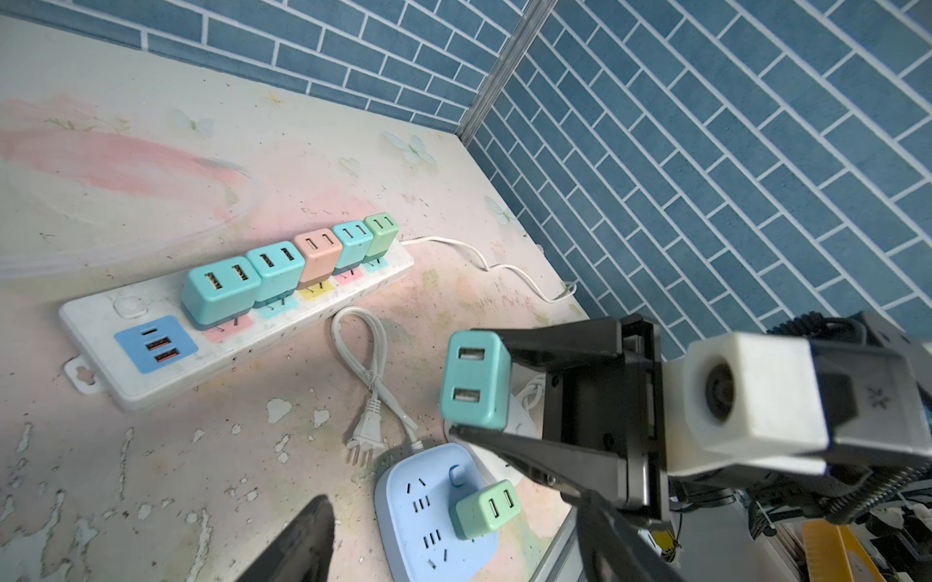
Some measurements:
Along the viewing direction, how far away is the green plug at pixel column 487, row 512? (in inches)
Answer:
10.0 in.
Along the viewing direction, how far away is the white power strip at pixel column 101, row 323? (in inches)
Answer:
8.6 in.
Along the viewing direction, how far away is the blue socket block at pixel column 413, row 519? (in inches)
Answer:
10.4 in.
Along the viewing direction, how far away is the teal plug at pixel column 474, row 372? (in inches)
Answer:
5.9 in.
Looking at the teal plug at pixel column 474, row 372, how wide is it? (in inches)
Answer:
1.2 in.
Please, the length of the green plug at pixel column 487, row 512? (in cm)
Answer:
5.8 cm.
